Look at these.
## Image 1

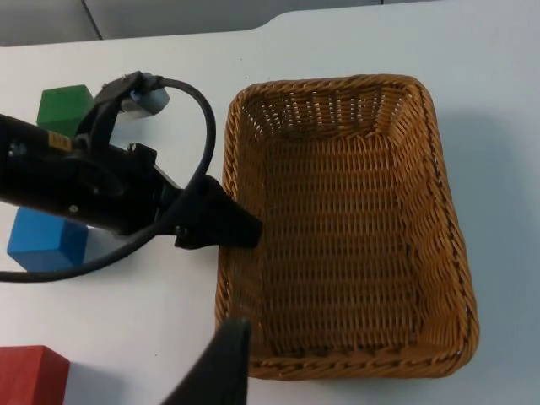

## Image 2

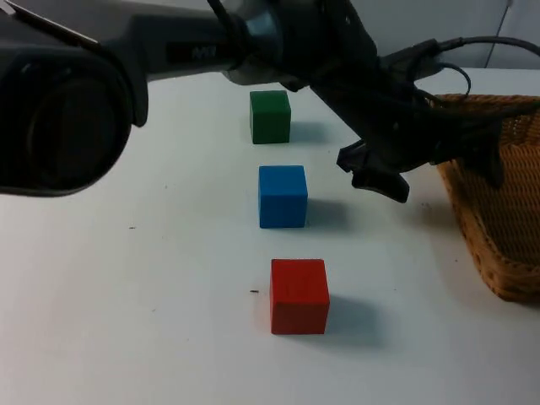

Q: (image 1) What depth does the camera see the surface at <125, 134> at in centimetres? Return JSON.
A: {"estimate_cm": 60.0}
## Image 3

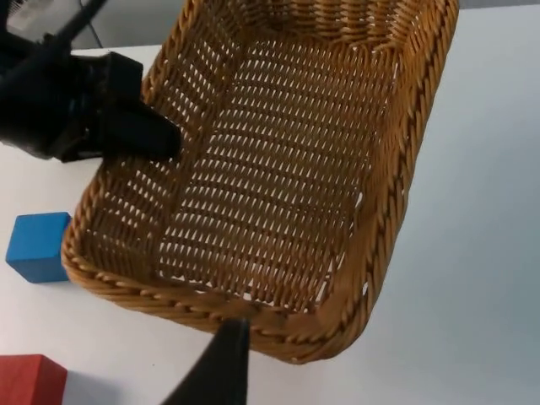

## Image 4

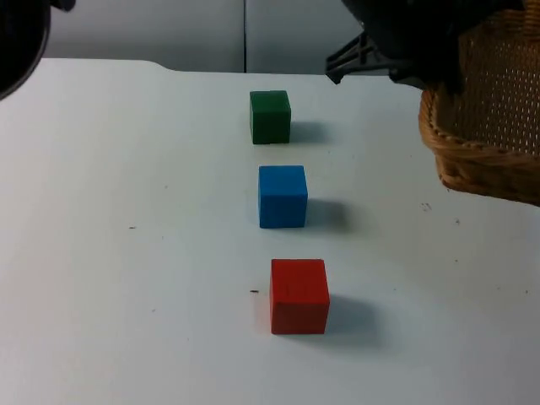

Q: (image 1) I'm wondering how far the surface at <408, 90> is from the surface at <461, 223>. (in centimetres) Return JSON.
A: {"estimate_cm": 14.0}
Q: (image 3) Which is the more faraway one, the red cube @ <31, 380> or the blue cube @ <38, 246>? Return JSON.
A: {"estimate": "blue cube"}
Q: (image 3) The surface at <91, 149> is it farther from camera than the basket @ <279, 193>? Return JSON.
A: {"estimate": false}
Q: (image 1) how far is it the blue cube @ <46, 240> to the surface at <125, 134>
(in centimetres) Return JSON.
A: {"estimate_cm": 17.6}
